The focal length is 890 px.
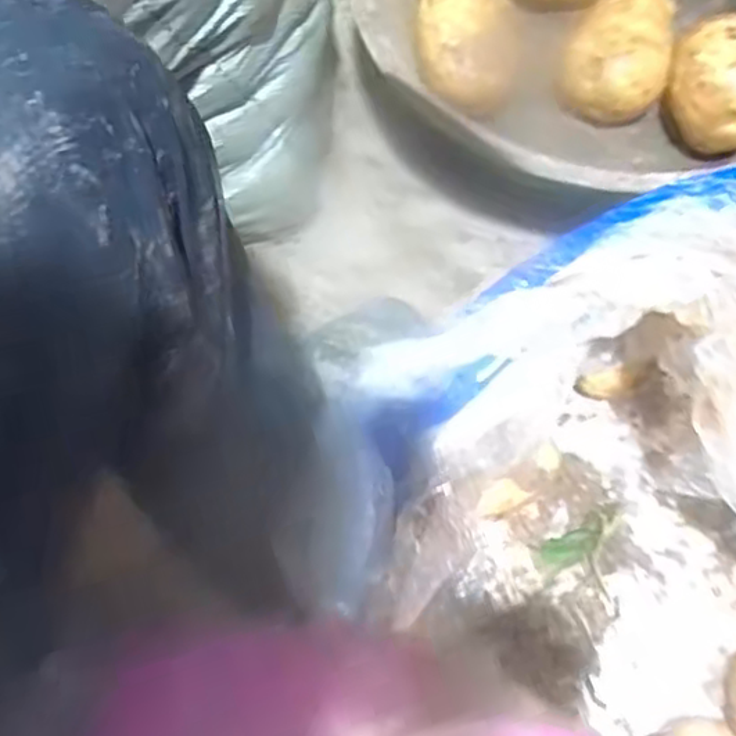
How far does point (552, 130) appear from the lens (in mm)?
716

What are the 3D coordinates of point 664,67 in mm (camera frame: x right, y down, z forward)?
(236, -240, 683)

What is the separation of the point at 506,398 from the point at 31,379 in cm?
20.0

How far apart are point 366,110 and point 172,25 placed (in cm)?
28.1

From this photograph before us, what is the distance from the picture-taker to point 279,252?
715 millimetres

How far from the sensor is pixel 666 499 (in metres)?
0.649

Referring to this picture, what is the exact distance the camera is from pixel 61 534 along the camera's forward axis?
322 millimetres

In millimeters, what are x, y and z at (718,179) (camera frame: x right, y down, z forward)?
(169, -91, 417)

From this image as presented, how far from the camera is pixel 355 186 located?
0.742m

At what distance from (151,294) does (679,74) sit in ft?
1.718

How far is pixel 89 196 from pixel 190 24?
0.283 meters

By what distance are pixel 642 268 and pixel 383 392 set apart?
13.4 cm

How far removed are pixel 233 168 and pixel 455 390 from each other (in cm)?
32.1

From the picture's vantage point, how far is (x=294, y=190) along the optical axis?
0.700m

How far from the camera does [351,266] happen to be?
0.725 metres

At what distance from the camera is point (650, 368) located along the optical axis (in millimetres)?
628

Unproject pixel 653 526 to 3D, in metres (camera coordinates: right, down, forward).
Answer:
(0.206, 0.112, 0.647)

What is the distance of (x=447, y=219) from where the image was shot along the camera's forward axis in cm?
74.4
